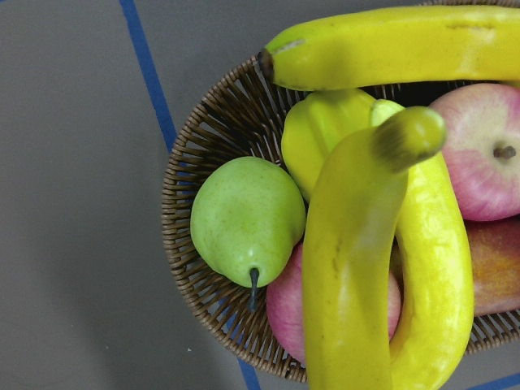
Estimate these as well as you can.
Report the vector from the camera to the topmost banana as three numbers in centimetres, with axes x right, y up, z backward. [7.9, 7.8, -19.6]
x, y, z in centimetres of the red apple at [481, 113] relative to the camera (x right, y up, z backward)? [12.0, 4.4, -20.3]
